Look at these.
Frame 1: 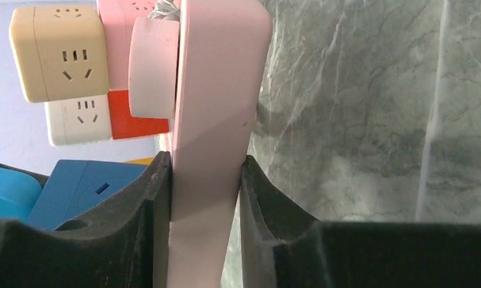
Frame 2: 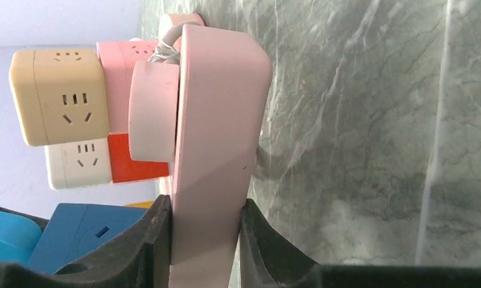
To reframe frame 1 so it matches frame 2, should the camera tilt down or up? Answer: Up
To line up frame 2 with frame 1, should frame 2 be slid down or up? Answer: Up
